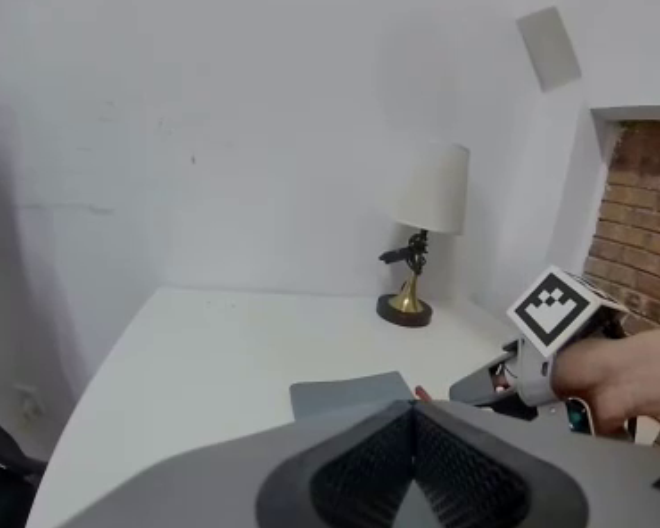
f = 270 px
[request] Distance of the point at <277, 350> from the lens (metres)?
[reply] 0.425 metres
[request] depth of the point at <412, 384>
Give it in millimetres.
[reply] 368 millimetres
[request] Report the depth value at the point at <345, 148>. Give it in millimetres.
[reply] 568 millimetres
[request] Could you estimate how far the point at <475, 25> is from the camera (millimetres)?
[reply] 505 millimetres
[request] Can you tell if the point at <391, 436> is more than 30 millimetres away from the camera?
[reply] yes
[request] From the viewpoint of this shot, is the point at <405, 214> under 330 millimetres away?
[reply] no
